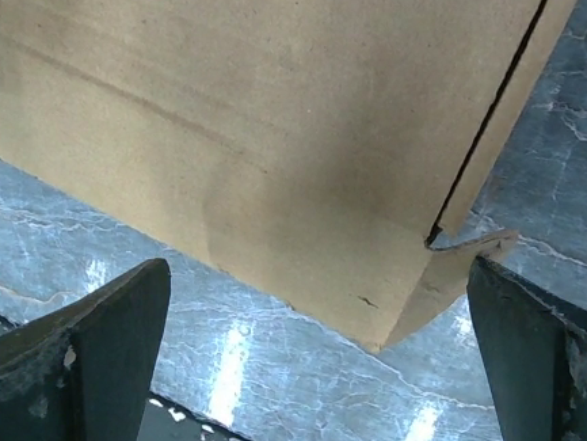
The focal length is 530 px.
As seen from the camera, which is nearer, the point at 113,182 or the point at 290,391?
the point at 113,182

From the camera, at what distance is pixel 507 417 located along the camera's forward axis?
0.119 m

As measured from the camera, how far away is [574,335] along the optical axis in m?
0.089

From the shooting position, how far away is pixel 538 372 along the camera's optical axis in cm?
10.1

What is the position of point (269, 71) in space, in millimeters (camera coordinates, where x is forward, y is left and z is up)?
(130, 6, 37)

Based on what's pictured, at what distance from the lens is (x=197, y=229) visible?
6.35 inches

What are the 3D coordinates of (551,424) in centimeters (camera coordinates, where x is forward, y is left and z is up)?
(9.6, -4.8, -3.8)

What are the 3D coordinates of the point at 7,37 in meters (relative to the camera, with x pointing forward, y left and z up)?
(0.157, 0.083, 0.053)

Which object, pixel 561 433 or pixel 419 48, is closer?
pixel 561 433

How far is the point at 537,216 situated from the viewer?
169mm

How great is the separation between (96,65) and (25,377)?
9.6 cm

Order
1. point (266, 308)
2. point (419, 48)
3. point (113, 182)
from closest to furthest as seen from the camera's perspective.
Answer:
point (419, 48), point (113, 182), point (266, 308)

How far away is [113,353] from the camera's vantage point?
114mm

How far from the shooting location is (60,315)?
10.8cm

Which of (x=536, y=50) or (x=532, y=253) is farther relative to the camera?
(x=532, y=253)

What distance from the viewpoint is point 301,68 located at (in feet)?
0.417

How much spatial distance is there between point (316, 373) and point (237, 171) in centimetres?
11.0

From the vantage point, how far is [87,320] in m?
0.104

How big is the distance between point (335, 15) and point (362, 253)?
0.060 m

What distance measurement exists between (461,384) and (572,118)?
4.12 inches

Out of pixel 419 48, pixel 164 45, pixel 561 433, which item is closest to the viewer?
pixel 561 433

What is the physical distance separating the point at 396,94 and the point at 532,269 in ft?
0.300

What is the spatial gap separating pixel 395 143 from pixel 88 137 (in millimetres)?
93
